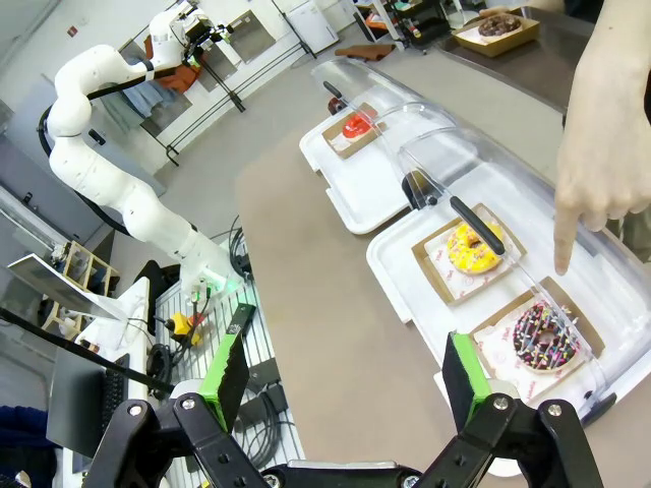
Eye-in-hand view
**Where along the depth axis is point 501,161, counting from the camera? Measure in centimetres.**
Around 57.3 cm

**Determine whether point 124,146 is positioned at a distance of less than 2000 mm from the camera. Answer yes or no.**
No

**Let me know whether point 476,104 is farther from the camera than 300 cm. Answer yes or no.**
No

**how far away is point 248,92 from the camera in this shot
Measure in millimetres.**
Around 4339 mm

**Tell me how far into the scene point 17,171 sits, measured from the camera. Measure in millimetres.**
Around 3428 mm

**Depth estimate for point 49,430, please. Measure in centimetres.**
Around 71.4 cm

